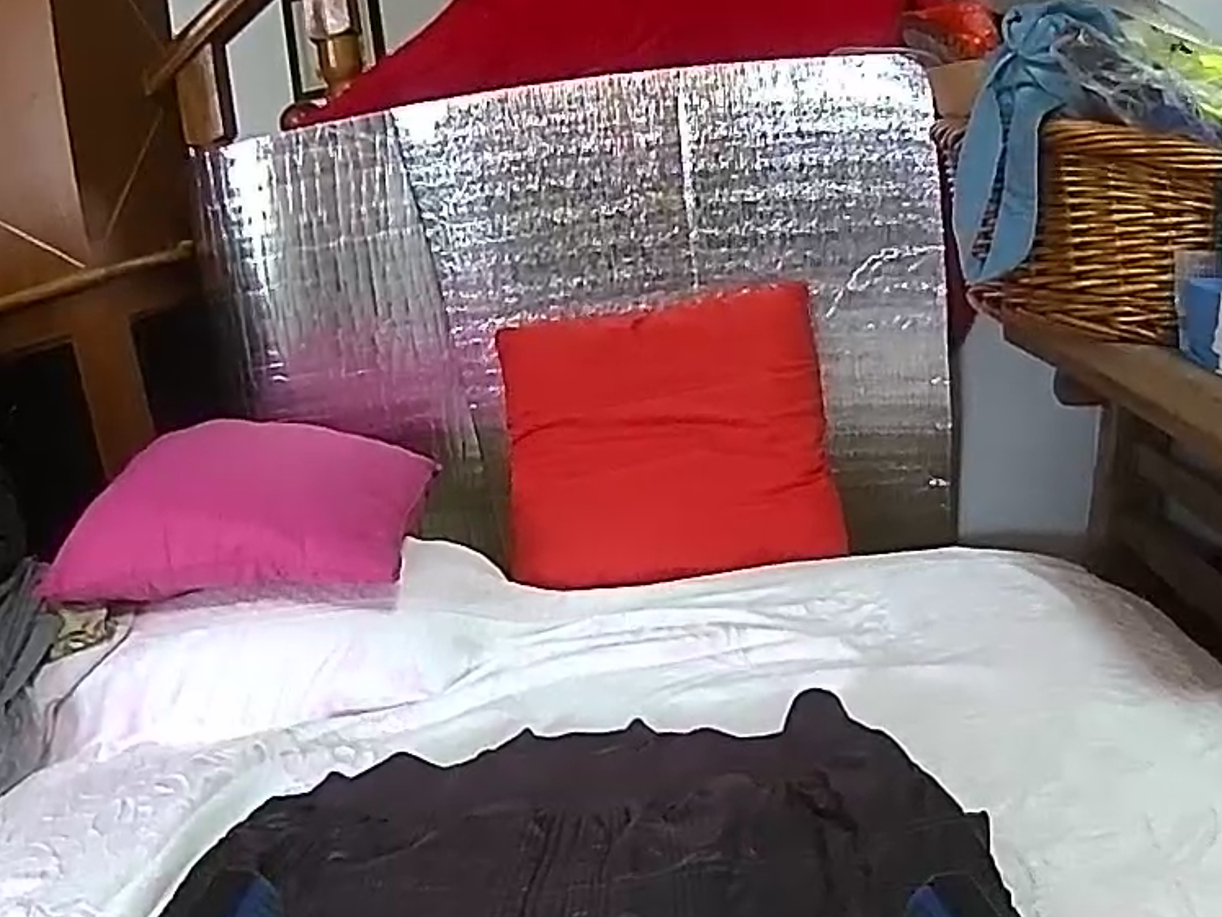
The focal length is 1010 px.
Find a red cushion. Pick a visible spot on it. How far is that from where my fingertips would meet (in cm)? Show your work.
Where the fingertips would meet: at (592, 882), depth: about 12.9 cm
Red cushion: at (668, 440), depth: about 117.0 cm
Forward = object depth - fingertip depth = 117.0 - 12.9 = 104.1 cm
Right of the fingertips: about 9.9 cm
Down from the fingertips: about -23.0 cm
Distance = sqrt(forward^2 + right^2 + down^2) = sqrt(104.1^2 + 9.9^2 + (-23.0)^2) = 107.1 cm
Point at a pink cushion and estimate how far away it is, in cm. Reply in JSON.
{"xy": [224, 507], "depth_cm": 94.4}
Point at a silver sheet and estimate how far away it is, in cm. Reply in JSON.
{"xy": [370, 249], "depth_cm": 124.0}
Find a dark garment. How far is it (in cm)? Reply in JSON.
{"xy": [633, 912], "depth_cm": 51.8}
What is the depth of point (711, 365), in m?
1.197
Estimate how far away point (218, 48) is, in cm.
119.2
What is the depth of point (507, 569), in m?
1.198
